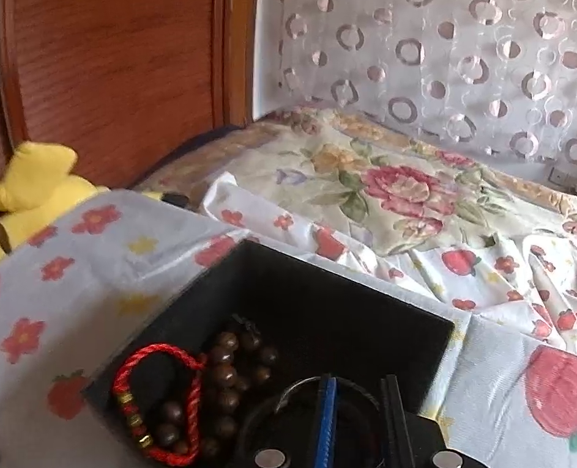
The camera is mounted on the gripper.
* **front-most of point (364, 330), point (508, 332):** point (364, 330)
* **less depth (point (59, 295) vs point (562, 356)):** point (562, 356)
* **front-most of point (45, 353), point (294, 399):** point (294, 399)
